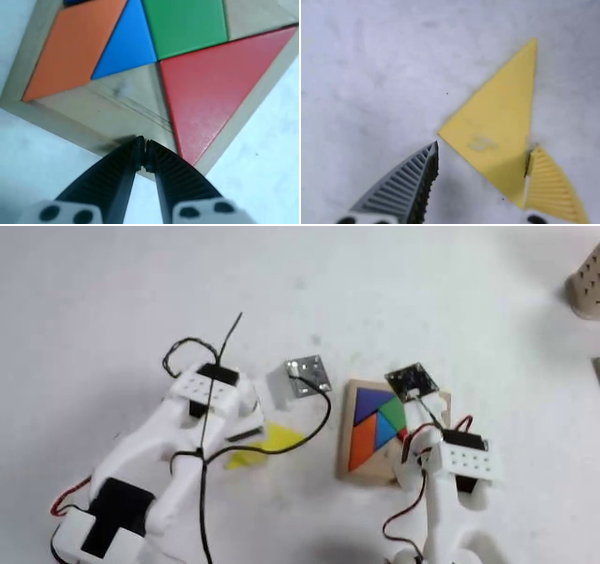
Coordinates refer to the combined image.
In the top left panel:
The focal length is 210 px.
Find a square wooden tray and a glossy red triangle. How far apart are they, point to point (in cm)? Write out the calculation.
Square wooden tray: at (61, 122), depth ~ 13.5 cm
Glossy red triangle: at (219, 89), depth ~ 13.1 cm
Offset across the image ~ 10.2 cm
Depth offset = 13.5 - 13.1 = 0.4 cm
Distance = sqrt(offset across the image**2 + depth offset**2) = sqrt(10.2**2 + 0.4**2) = 10.2 cm
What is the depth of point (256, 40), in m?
0.121
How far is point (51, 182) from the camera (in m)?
0.147
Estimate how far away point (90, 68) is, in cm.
12.1
